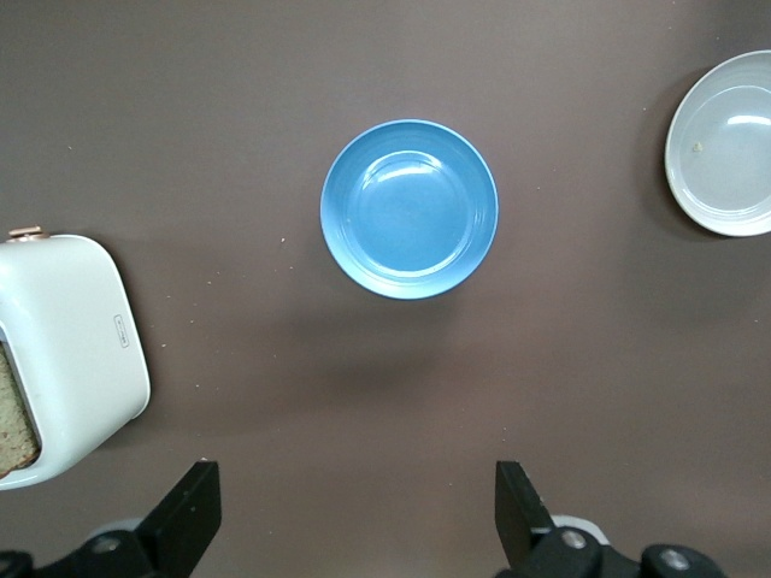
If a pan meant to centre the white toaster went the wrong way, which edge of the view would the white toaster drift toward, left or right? left
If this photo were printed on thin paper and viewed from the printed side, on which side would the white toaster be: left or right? left
